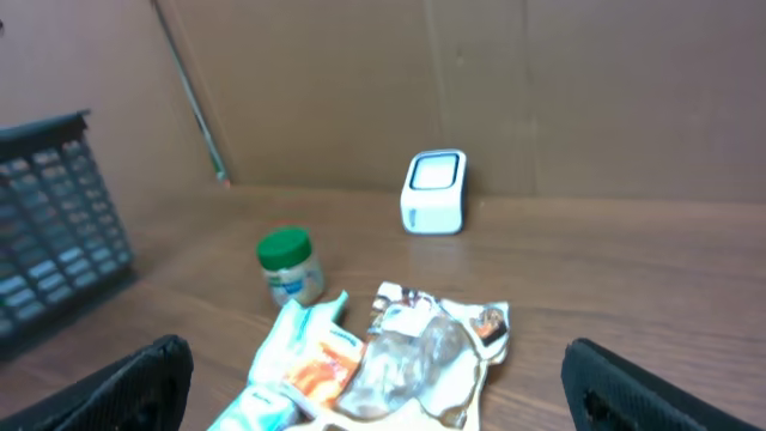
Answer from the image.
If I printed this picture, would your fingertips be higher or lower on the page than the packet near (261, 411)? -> higher
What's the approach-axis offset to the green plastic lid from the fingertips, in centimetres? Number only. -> 32.5
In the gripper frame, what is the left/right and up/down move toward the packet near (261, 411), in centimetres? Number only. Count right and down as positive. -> -10.1, +21.6
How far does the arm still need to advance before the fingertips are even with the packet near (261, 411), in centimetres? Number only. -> 15.5
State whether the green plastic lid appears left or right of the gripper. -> left
